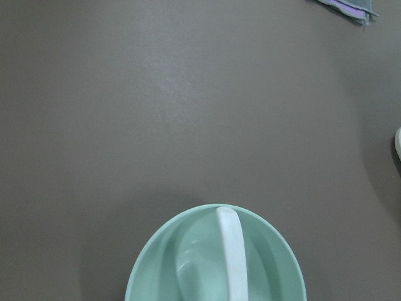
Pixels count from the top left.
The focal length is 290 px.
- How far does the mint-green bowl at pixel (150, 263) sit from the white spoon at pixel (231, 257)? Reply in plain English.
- Just about 6.3 cm.
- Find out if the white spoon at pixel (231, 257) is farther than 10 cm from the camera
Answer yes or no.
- Yes
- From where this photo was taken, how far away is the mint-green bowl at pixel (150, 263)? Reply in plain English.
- About 21.7 cm from the camera.
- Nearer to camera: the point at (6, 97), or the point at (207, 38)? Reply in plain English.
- Should be the point at (6, 97).
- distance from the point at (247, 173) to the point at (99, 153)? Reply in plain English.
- Just about 14.8 cm.
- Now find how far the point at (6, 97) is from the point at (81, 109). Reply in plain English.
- ~6.3 cm
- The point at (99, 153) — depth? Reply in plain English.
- Roughly 26.3 cm from the viewpoint.
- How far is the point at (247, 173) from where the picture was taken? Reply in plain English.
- About 30.3 cm.
